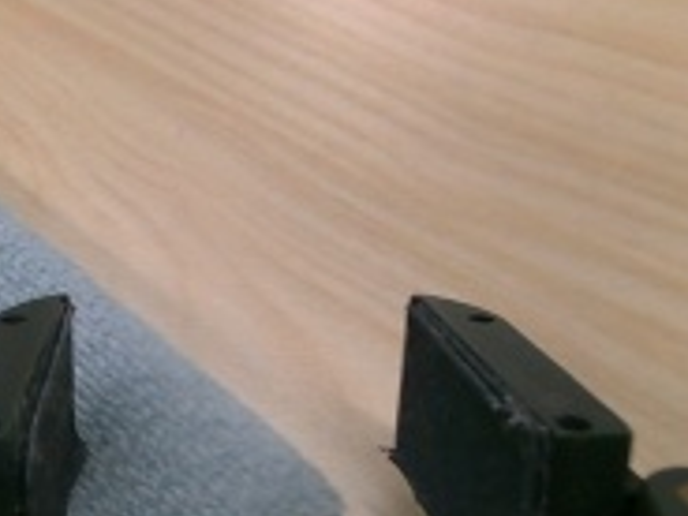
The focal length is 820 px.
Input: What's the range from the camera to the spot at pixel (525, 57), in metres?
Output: The distance between the lens and the spot at pixel (525, 57) is 0.174 metres.
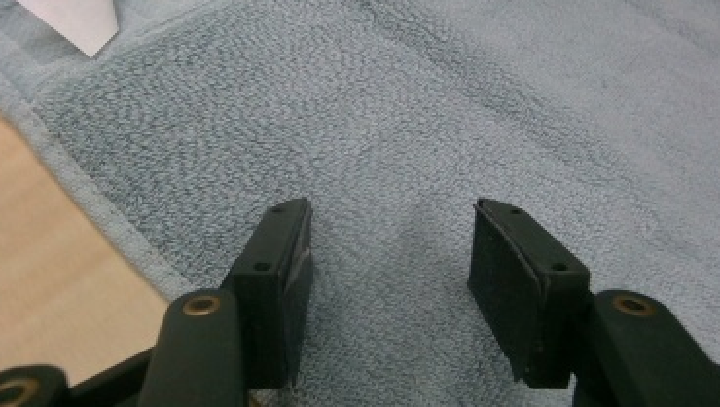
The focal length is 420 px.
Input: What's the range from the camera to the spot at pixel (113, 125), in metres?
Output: The distance between the lens and the spot at pixel (113, 125) is 0.128 metres.
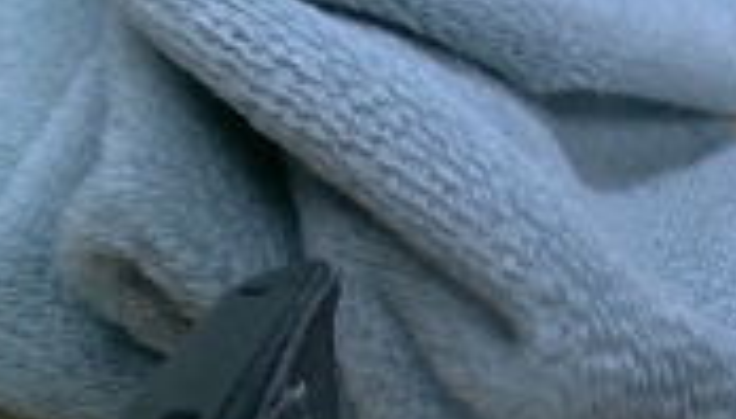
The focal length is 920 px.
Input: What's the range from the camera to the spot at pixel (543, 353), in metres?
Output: The distance between the lens and the spot at pixel (543, 353) is 0.097 metres.
